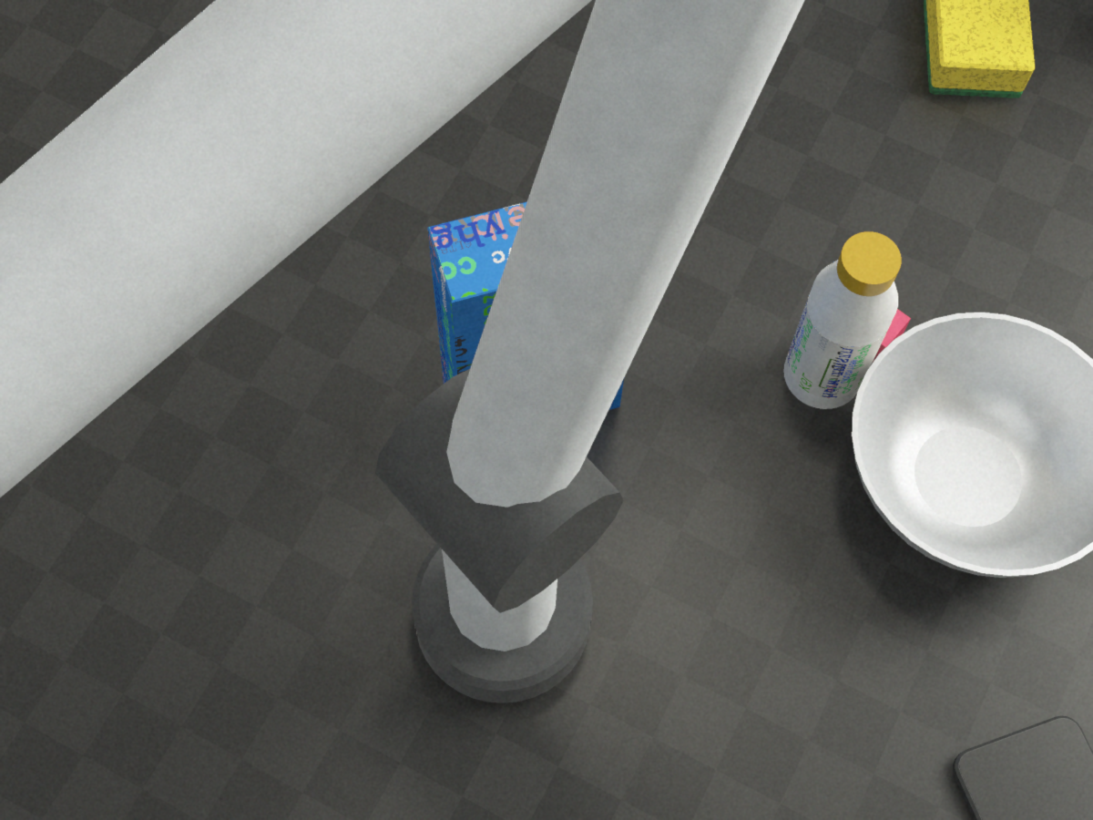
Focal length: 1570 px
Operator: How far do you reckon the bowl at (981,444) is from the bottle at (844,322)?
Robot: 5.4 inches.
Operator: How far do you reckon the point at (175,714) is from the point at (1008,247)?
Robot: 21.8 inches.
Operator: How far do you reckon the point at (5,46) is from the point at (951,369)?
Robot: 24.3 inches.
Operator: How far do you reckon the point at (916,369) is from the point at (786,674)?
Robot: 7.4 inches.
